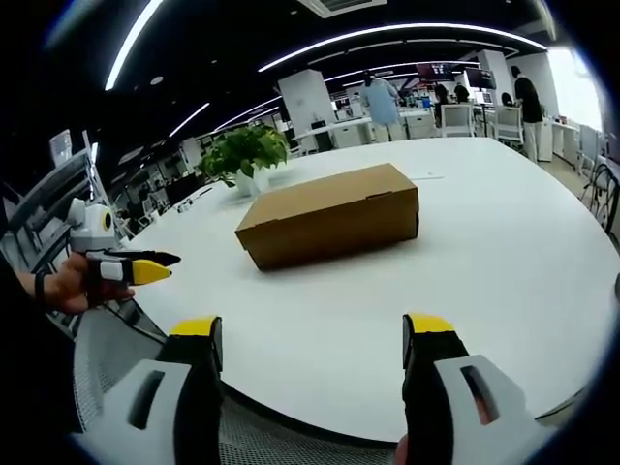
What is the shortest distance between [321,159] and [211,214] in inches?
23.77

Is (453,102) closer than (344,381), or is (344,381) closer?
(344,381)

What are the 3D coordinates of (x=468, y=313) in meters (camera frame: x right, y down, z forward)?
(0.179, 0.096, 0.166)

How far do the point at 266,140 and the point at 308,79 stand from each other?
17.737 feet

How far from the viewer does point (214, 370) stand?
0.069 meters

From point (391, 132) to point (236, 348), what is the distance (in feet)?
9.639

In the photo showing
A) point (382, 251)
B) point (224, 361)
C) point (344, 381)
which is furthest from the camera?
point (382, 251)

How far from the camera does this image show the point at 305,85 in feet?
15.265

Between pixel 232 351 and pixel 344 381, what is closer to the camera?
pixel 344 381

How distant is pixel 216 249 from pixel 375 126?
108.26 inches

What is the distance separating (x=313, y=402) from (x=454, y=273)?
0.231 m

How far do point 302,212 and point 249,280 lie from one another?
0.523ft

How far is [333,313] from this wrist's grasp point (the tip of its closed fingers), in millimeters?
125

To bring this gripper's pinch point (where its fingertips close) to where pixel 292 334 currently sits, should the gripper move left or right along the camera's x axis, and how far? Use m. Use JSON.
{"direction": "left", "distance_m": 0.035}

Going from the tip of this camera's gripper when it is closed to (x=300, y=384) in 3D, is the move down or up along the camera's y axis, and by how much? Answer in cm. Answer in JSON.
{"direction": "down", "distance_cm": 10.7}

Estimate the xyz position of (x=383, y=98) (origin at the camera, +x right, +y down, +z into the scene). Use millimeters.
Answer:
(924, -1679, 2114)

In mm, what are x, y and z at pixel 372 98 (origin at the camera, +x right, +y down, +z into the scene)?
(799, -1705, 2182)

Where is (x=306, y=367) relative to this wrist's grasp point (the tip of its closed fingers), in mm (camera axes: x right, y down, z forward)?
(-16, 95, 57)

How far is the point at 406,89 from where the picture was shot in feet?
15.063

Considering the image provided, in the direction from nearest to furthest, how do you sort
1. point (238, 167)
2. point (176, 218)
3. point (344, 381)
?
point (344, 381) → point (238, 167) → point (176, 218)

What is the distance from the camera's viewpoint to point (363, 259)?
1.012ft

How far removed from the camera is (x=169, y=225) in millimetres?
954

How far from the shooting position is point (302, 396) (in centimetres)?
15.4

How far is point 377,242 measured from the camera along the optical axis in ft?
1.042

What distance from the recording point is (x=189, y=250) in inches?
21.65

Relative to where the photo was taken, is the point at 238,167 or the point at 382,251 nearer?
the point at 382,251

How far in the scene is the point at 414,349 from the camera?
0.071 m
